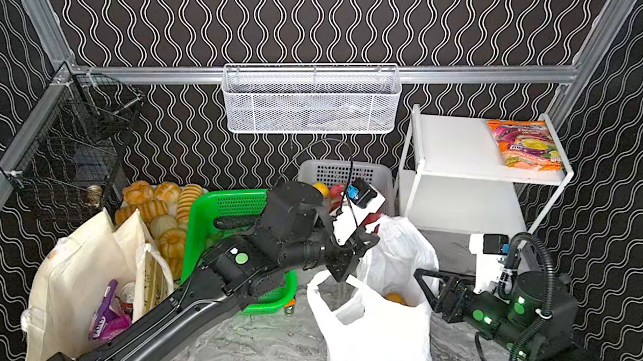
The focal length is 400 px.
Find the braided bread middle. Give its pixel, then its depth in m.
(165, 207), 1.164 m
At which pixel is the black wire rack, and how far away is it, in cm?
(70, 160), 94.1 cm
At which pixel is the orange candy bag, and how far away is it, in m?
(523, 145), 0.812 m
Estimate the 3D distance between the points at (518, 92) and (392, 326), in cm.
72.5
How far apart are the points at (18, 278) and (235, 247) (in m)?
0.557
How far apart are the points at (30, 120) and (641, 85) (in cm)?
121.4
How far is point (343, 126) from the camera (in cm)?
92.3
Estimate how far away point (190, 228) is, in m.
1.037
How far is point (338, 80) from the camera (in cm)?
93.9
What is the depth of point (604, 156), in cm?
87.5
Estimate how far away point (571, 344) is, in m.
0.526
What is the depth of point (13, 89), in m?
0.779
